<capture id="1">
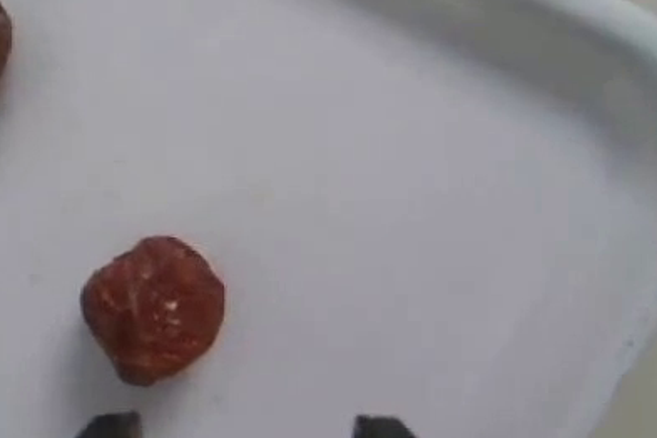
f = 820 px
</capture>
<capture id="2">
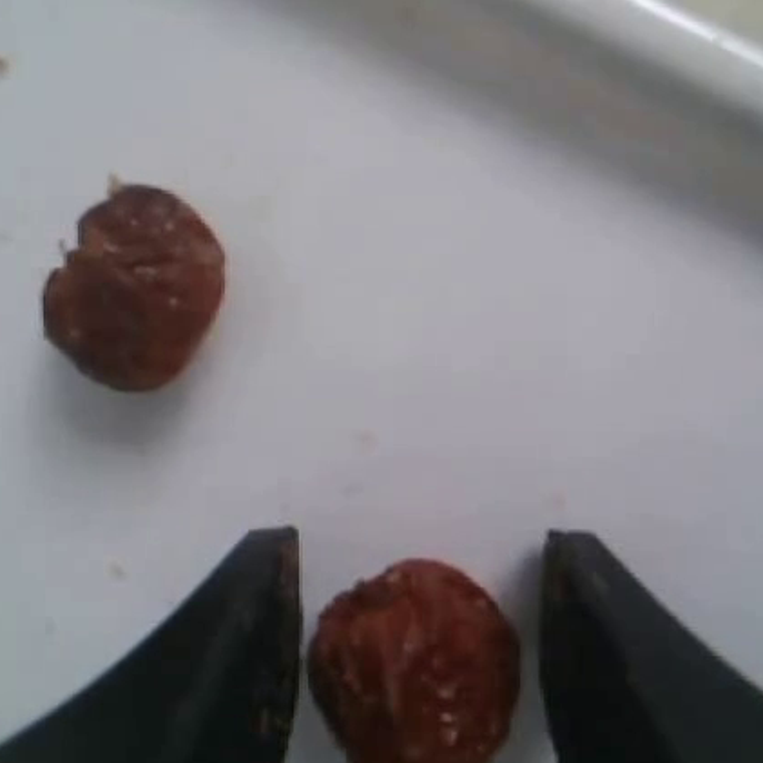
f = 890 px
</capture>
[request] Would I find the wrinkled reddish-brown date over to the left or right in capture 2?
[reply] Left
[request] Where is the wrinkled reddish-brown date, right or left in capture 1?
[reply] Left
